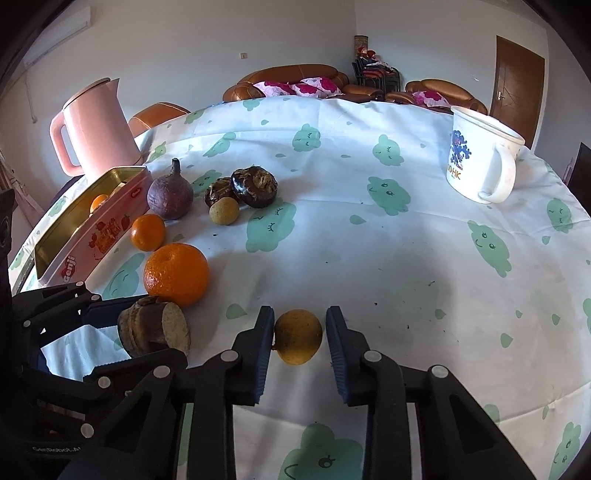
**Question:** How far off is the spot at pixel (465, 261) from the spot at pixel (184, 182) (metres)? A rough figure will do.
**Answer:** about 0.27 metres

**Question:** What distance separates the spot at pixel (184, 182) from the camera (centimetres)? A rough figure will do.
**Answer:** about 20 centimetres

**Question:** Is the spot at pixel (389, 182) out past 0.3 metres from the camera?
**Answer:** no

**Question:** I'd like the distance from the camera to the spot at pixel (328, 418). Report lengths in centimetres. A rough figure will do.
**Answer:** about 9 centimetres

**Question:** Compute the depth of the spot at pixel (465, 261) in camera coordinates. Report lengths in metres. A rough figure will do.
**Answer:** about 0.15 metres

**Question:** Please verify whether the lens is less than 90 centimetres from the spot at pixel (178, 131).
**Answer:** yes

